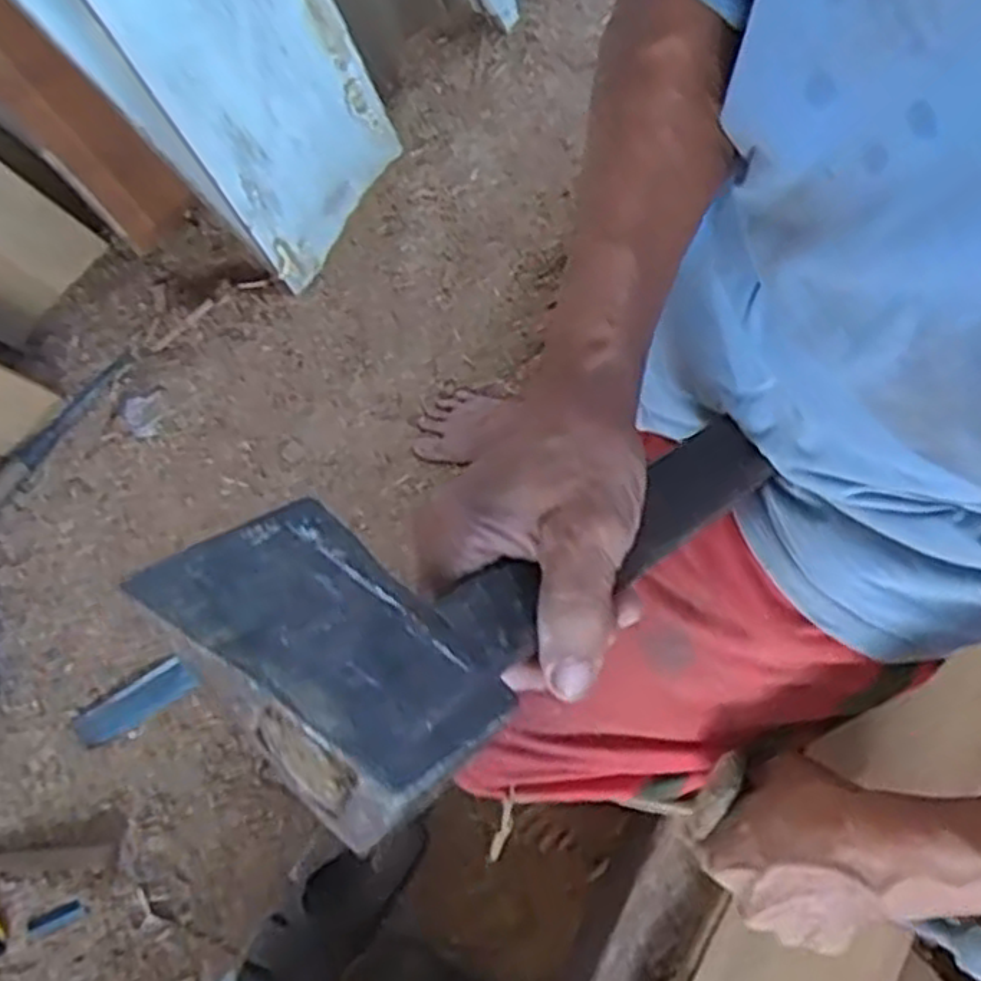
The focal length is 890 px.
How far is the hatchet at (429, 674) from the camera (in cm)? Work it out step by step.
Edge pixels: (287, 787), (732, 421)
Real span ≈ 23.6 cm
Span in pixels = √((732 − 287)² + (787 − 421)²) = 576 px
Depth = focal length × real span ÷ span in pixels = 890 × 23.6 ÷ 576 = 36.5 cm
